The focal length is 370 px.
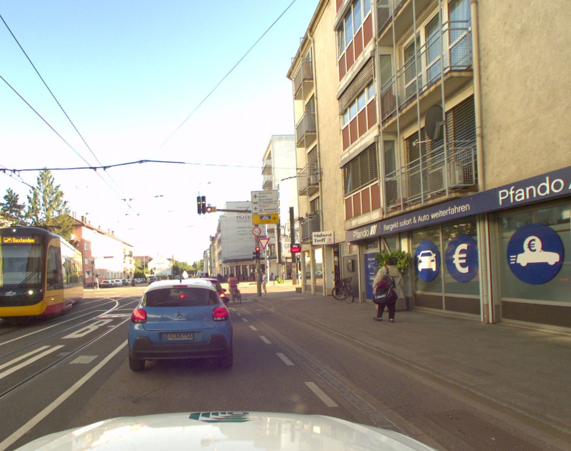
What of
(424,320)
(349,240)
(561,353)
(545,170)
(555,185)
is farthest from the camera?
(349,240)

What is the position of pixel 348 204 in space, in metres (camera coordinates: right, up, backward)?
(2.29, 0.72, -15.28)

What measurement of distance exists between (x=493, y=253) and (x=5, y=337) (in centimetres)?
1228

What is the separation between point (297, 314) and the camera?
1241 centimetres

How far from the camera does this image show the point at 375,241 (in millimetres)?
15780

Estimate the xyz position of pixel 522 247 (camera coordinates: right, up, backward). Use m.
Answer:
(4.71, -0.53, -8.63)

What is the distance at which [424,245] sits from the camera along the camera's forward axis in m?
11.7

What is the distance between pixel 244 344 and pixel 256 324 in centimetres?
359

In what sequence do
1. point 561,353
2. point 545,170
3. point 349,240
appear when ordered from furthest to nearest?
point 349,240 > point 545,170 > point 561,353

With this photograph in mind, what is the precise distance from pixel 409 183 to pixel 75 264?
16357mm

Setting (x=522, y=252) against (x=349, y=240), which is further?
(x=349, y=240)

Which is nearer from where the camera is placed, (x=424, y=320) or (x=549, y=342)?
(x=549, y=342)

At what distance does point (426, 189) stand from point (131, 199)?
513 inches

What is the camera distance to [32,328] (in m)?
10.1

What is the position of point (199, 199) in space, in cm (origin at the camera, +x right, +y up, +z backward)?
(-553, 164, -2290)

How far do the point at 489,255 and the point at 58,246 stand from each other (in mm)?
13512

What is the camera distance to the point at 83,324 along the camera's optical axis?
1099cm

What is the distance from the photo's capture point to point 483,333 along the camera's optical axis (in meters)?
7.85

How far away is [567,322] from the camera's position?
25.0 ft

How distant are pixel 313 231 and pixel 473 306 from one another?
1073 centimetres

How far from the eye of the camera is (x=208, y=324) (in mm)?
5450

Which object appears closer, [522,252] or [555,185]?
[555,185]

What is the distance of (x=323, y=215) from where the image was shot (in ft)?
65.0
